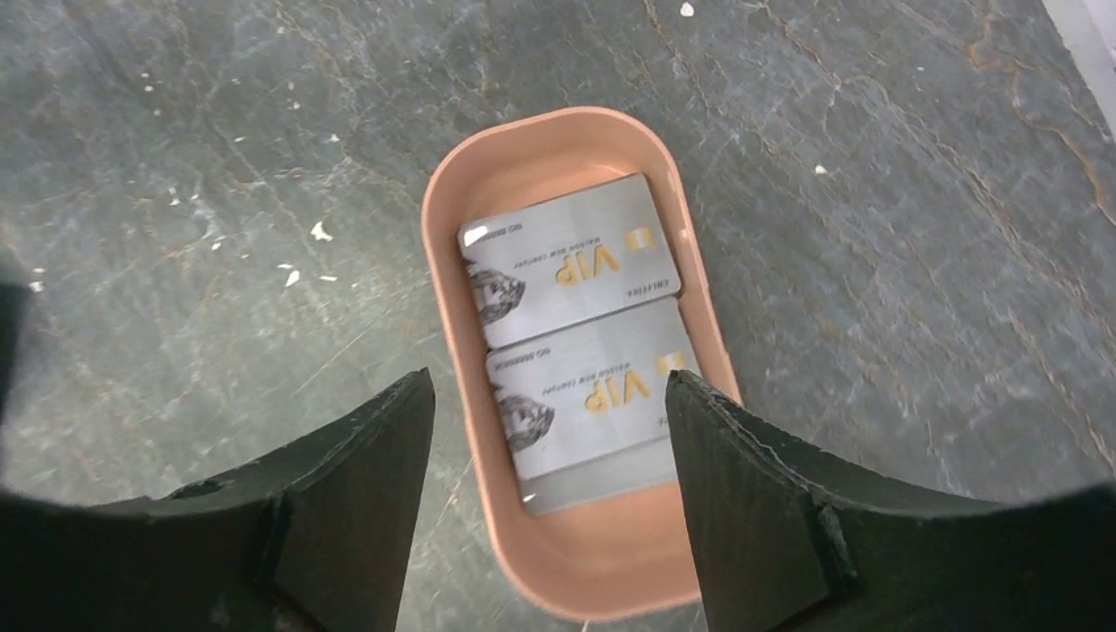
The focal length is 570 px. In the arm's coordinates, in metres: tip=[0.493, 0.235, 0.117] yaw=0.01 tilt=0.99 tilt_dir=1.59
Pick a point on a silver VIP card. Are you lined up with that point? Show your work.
Silver VIP card: at (567, 257)
Going straight down, the gripper lands at: (555, 380)
Error right in the image ≈ 0.005 m
Error up in the image ≈ 0.052 m
Image right, in the arm's axes = (cos(yaw), sin(yaw)) = (cos(0.01), sin(0.01)) = (1.000, 0.010)
Image up, in the arm's axes = (-sin(yaw), cos(yaw)) = (-0.010, 1.000)
Move = error right * image right + error up * image up = 0.005 * (1.000, 0.010) + 0.052 * (-0.010, 1.000) = (0.004, 0.052) m
New position = tip + move = (0.493, 0.235) + (0.004, 0.052) = (0.497, 0.287) m
Distance to move = sqrt(0.004^2 + 0.052^2) = 0.052 m
Lined up (within 0.02 m)? 0.052 >= 0.02, so no
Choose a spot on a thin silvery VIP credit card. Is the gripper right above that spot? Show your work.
Thin silvery VIP credit card: at (579, 381)
Going straight down, the gripper lands at: (555, 380)
Error right in the image ≈ 0.010 m
Error up in the image ≈ -0.001 m
Image right, in the arm's axes = (cos(yaw), sin(yaw)) = (cos(0.01), sin(0.01)) = (1.000, 0.010)
Image up, in the arm's axes = (-sin(yaw), cos(yaw)) = (-0.010, 1.000)
Move = error right * image right + error up * image up = 0.010 * (1.000, 0.010) + (-0.001) * (-0.010, 1.000) = (0.010, -0.001) m
New position = tip + move = (0.493, 0.235) + (0.010, -0.001) = (0.503, 0.234) m
Distance to move = sqrt(0.010^2 + (-0.001)^2) = 0.010 m
Lined up (within 0.02 m)? 0.010 < 0.02, so yes
